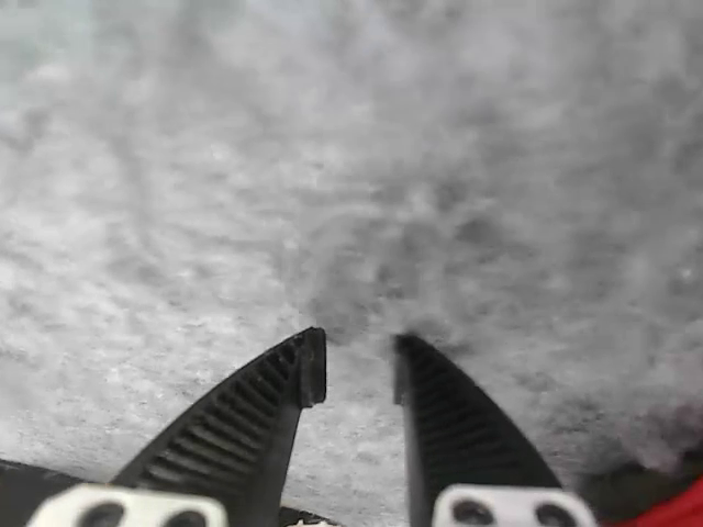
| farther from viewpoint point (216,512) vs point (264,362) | Point (264,362). |
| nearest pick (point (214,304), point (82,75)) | Point (82,75). |
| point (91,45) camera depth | 6.4 cm. |
